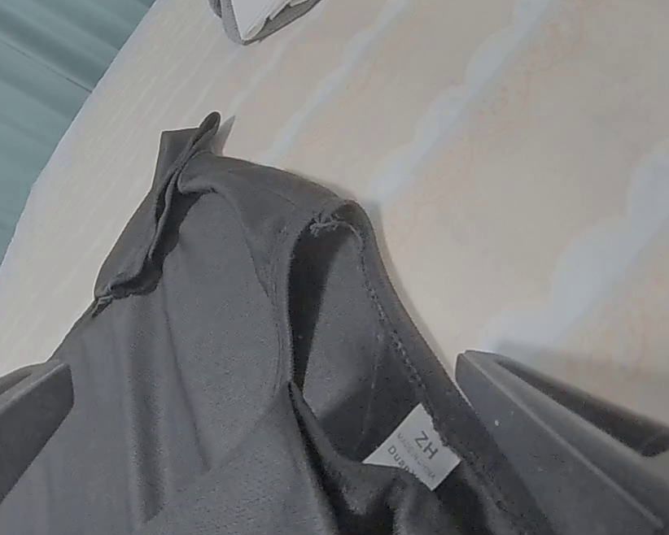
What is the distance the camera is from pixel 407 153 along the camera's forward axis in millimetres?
157

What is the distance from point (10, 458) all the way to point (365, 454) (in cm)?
9.4

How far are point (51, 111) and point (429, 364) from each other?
71.56 inches

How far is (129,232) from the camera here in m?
0.285

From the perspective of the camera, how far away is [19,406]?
69 mm

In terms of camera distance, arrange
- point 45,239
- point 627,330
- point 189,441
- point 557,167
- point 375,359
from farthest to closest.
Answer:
1. point 45,239
2. point 189,441
3. point 375,359
4. point 557,167
5. point 627,330

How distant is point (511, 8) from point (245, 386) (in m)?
0.179

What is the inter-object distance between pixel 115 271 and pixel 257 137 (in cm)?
13.9

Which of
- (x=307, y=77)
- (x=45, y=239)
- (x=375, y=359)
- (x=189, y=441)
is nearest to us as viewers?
(x=375, y=359)

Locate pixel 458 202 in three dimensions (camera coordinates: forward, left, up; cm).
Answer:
(13.5, -4.0, 1.9)

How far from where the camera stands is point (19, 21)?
1.062m

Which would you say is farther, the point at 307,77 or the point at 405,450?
the point at 307,77

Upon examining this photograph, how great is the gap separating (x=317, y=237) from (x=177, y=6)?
703mm

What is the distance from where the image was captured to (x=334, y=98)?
0.650ft

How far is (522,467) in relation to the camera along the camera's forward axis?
0.272 ft

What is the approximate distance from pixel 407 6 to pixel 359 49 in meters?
0.032

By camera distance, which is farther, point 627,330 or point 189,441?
point 189,441

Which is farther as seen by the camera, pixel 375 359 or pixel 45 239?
pixel 45 239

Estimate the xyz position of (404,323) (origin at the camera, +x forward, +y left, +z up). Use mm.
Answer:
(134, -22, -17)

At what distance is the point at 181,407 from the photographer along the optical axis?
0.194 m

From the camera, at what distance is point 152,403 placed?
0.692 feet

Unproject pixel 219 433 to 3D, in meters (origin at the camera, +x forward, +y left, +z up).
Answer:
(0.170, 0.045, -0.070)

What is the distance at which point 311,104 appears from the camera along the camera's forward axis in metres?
0.210
